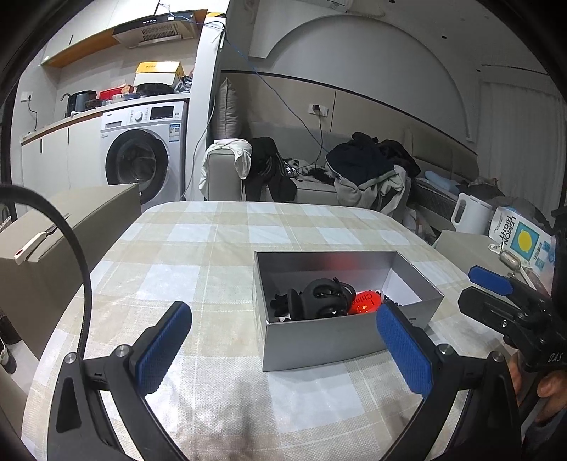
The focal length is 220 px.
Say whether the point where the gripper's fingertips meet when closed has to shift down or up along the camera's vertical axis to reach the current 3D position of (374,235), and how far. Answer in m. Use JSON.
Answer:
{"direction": "up", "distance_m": 0.049}

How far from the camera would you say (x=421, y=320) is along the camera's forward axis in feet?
0.60

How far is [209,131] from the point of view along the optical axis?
1.17 metres

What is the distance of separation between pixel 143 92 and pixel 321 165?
1.39 meters

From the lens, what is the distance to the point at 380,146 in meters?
1.37

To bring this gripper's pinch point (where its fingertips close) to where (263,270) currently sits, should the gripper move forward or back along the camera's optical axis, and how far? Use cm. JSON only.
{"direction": "forward", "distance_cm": 9.8}

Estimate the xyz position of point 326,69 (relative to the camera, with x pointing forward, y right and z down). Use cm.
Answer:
(150.0, 39.2, -157.0)

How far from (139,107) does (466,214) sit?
1.85 metres

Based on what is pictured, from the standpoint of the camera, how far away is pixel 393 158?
1.32m

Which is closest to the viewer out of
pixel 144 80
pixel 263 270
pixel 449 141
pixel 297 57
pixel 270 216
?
pixel 263 270

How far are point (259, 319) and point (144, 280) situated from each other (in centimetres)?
18.0

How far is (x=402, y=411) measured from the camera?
0.12 m

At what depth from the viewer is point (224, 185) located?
1090mm

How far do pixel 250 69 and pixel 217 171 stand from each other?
1.14m

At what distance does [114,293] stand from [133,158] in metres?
1.29

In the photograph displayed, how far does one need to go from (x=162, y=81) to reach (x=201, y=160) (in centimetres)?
64.6

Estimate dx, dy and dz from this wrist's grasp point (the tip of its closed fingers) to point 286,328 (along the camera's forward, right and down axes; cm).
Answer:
(1.0, 0.2, 2.4)

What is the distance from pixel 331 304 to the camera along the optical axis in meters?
0.17

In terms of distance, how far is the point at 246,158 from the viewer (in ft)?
3.48

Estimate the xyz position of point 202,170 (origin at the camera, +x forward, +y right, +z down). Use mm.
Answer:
(1112, -453, -403)

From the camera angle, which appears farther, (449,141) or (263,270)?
(449,141)

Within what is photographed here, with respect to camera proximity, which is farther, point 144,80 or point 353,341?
point 144,80

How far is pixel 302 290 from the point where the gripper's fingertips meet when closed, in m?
0.12

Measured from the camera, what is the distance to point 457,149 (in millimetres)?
2046

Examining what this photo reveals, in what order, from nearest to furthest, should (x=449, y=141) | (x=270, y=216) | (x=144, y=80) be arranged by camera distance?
(x=270, y=216), (x=144, y=80), (x=449, y=141)

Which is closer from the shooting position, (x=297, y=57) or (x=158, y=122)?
(x=158, y=122)

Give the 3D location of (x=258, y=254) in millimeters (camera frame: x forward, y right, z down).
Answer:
(218, -25, 12)
